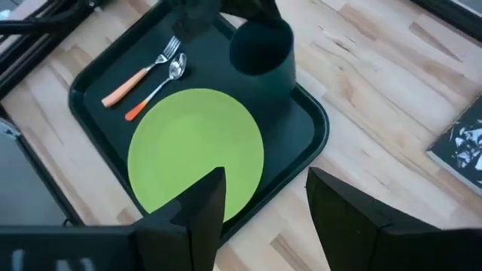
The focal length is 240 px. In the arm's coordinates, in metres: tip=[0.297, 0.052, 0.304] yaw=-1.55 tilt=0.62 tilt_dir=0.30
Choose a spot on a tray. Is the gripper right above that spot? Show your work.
Tray: pixel (291, 123)
Going straight down, the gripper lands at: (287, 190)
Error right in the image: about 0.012 m
Error up in the image: about 0.116 m
Image right, in the arm's axes = (cos(yaw), sin(yaw)) = (cos(-1.55), sin(-1.55)) = (0.021, -1.000)
Image up, in the arm's axes = (-sin(yaw), cos(yaw)) = (1.000, 0.021)
Move = error right * image right + error up * image up = 0.012 * (0.021, -1.000) + 0.116 * (1.000, 0.021) = (0.116, -0.010) m
Goal = tip + move = (0.297, 0.052) + (0.116, -0.010) = (0.413, 0.042) m
Length of the move = sqrt(0.116^2 + (-0.010)^2) = 0.116 m
Lined up (within 0.02 m)? 0.116 >= 0.02, so no
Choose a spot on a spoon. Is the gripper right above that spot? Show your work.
Spoon: pixel (179, 61)
Going straight down, the gripper lands at: (287, 190)
Error right in the image: about -0.204 m
Error up in the image: about 0.256 m
Image right, in the arm's axes = (cos(yaw), sin(yaw)) = (cos(-1.55), sin(-1.55)) = (0.021, -1.000)
Image up, in the arm's axes = (-sin(yaw), cos(yaw)) = (1.000, 0.021)
Move = error right * image right + error up * image up = -0.204 * (0.021, -1.000) + 0.256 * (1.000, 0.021) = (0.252, 0.209) m
Goal = tip + move = (0.297, 0.052) + (0.252, 0.209) = (0.549, 0.261) m
Length of the move = sqrt(0.252^2 + 0.209^2) = 0.327 m
Lined up (within 0.02 m)? 0.327 >= 0.02, so no
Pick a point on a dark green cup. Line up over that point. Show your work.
Dark green cup: pixel (261, 56)
Going straight down, the gripper lands at: (287, 190)
Error right in the image: about -0.025 m
Error up in the image: about 0.186 m
Image right, in the arm's axes = (cos(yaw), sin(yaw)) = (cos(-1.55), sin(-1.55)) = (0.021, -1.000)
Image up, in the arm's axes = (-sin(yaw), cos(yaw)) = (1.000, 0.021)
Move = error right * image right + error up * image up = -0.025 * (0.021, -1.000) + 0.186 * (1.000, 0.021) = (0.185, 0.029) m
Goal = tip + move = (0.297, 0.052) + (0.185, 0.029) = (0.482, 0.081) m
Length of the move = sqrt(0.185^2 + 0.029^2) = 0.187 m
Lined up already (within 0.02 m)? 0.187 >= 0.02, so no
